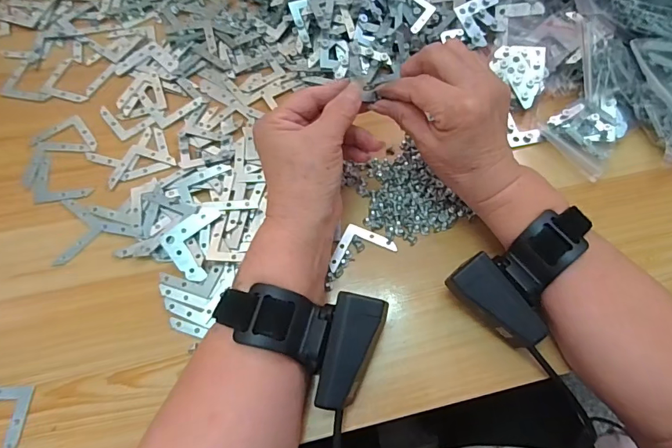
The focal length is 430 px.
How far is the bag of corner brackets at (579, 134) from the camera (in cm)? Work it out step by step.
Edge pixels: (546, 122), (602, 173)
Physical size: about 6.6 cm
Size in pixels = sqrt((602 - 546)^2 + (173 - 122)^2) = 76 px
Depth = focal length * physical size / size in pixels = 430 * 6.6 / 76 = 37.3 cm
